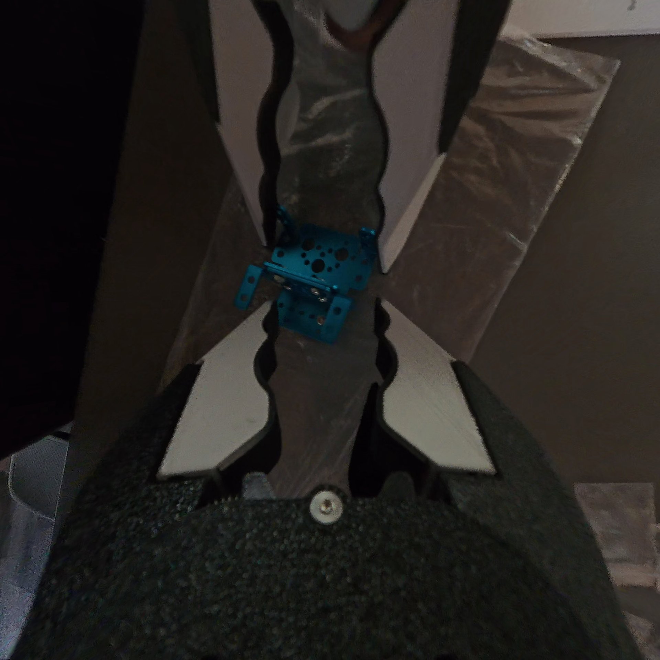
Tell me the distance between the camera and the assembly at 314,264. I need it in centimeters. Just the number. 16.1
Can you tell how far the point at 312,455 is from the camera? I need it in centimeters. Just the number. 18.0
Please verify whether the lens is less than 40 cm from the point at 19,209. Yes.
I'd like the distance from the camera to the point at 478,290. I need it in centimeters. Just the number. 15.8
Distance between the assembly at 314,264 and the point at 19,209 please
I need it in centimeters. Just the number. 16.8
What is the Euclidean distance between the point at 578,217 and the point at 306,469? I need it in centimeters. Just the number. 21.4
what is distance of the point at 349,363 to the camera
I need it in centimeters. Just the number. 17.2
